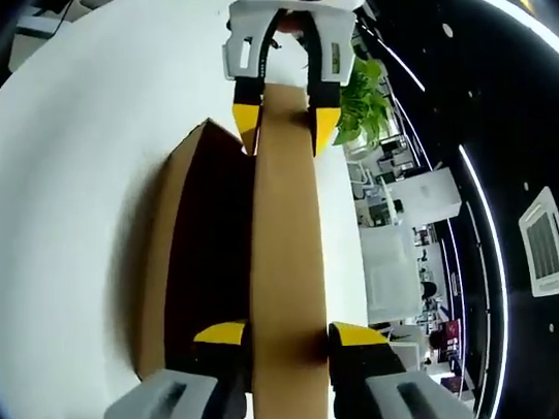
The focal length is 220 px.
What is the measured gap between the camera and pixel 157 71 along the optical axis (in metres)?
0.282

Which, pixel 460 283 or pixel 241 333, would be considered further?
pixel 460 283

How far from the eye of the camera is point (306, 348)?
0.095 meters

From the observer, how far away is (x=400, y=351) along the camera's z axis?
1.612 metres

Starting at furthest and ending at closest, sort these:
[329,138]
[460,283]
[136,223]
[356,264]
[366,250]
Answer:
[460,283] → [366,250] → [356,264] → [136,223] → [329,138]

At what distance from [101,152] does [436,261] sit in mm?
5964

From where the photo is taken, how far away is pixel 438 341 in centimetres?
193.4

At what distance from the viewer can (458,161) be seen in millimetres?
3485

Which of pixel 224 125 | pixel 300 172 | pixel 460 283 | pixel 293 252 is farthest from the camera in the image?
pixel 460 283

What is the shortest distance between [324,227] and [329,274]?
137 mm

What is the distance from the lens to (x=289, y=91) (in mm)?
195

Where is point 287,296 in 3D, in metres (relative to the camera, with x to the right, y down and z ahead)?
(0.004, 0.046, 0.109)

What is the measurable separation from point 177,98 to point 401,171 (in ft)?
18.592

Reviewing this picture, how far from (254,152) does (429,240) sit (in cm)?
583.7

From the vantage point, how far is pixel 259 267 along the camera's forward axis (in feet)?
0.377

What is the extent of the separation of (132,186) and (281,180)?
19.7 centimetres

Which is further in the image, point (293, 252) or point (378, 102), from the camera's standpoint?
point (378, 102)

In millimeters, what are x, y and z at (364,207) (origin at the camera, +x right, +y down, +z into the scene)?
(1293, -37, 3166)

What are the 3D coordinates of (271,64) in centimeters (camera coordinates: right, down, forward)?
(-3.3, -55.5, 69.7)

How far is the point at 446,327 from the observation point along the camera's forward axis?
1.995 m

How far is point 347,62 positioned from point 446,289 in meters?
5.862

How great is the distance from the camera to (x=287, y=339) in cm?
9.7

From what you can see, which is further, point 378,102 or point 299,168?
point 378,102
